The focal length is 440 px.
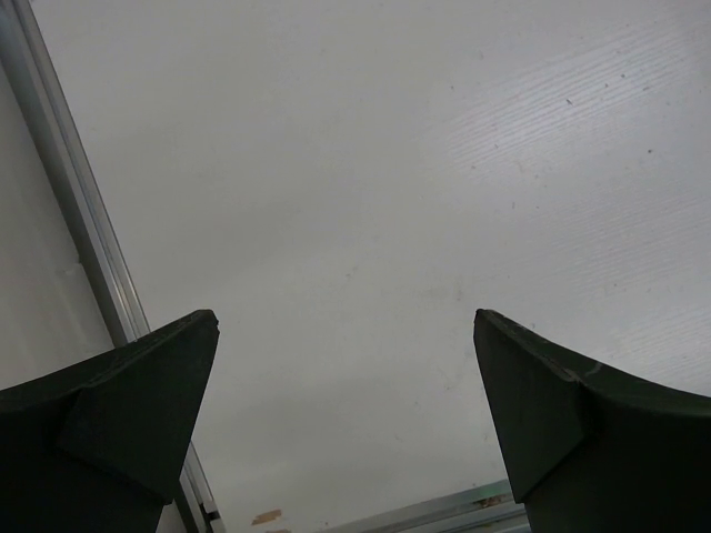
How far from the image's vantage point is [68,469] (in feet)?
0.251

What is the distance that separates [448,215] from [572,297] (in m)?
0.118

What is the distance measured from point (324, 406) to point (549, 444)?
1.022 feet

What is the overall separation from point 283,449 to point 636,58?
43.6cm

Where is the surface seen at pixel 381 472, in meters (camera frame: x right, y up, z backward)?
(0.020, -0.175, -0.378)

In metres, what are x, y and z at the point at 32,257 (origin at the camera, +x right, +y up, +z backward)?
(-0.316, 0.015, -0.417)

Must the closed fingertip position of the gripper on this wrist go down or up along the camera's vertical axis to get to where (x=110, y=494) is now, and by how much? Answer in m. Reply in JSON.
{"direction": "down", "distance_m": 0.030}

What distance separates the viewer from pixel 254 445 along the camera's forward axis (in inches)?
15.60

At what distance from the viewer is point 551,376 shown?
3.56 inches

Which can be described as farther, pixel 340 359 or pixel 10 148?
pixel 10 148

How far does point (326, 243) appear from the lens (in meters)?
0.378

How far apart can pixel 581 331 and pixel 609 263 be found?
2.27 inches

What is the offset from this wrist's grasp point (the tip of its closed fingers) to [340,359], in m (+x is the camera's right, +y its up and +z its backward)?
(-0.010, -0.059, -0.231)

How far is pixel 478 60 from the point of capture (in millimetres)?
350

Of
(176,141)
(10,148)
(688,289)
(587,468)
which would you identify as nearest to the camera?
(587,468)

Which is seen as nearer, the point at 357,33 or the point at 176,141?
the point at 357,33

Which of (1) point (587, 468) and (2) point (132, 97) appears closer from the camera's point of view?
(1) point (587, 468)

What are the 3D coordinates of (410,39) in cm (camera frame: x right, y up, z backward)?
(4.3, 19.3, -35.7)

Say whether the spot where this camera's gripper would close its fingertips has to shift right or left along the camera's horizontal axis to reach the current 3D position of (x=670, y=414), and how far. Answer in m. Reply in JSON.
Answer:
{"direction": "right", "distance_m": 0.047}

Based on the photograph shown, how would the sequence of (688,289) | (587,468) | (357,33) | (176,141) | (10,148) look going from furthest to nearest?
(10,148)
(176,141)
(357,33)
(688,289)
(587,468)

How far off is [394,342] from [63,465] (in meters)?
0.309

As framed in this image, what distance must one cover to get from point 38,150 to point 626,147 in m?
0.552

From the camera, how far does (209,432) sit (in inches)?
15.87

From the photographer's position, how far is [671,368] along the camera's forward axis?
1.105ft

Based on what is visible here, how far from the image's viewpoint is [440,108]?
355mm

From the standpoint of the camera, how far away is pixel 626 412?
66mm

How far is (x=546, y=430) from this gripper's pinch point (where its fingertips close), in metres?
0.075
